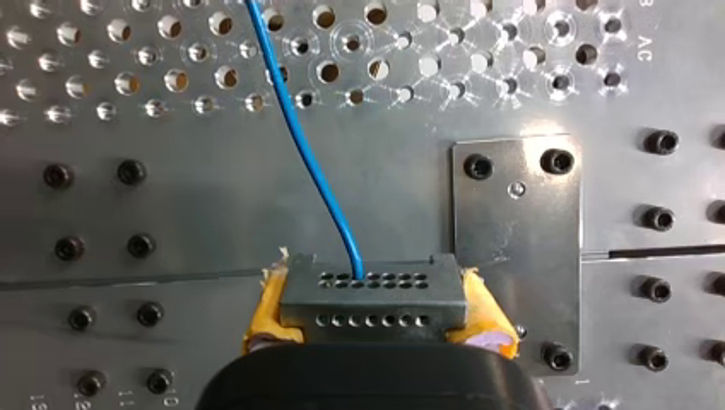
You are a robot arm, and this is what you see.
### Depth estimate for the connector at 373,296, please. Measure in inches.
4.5 in

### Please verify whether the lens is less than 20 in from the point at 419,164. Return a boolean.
true

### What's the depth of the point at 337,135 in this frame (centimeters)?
20.7 cm

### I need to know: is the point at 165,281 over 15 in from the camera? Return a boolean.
false

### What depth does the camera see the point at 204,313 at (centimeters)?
22.1 cm

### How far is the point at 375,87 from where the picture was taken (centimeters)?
20.4 cm

